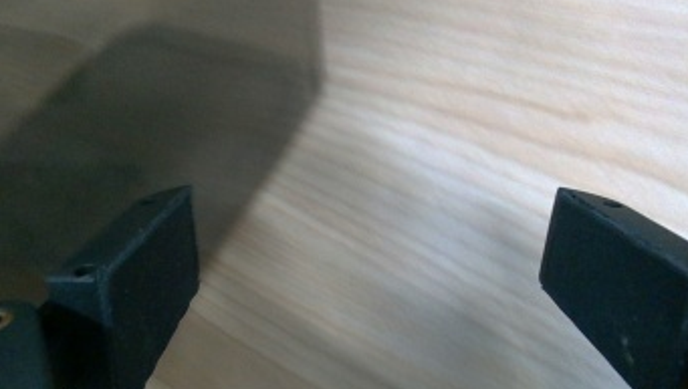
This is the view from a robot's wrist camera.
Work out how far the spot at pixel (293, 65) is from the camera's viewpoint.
Somewhere near 18.4 cm.
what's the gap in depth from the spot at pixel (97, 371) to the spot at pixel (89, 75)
About 13.5 cm.
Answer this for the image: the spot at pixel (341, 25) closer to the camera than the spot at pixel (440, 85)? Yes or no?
no
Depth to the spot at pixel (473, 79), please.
Depth: 16.7 cm.
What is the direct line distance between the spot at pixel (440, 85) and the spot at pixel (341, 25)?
My estimate is 5.8 cm.
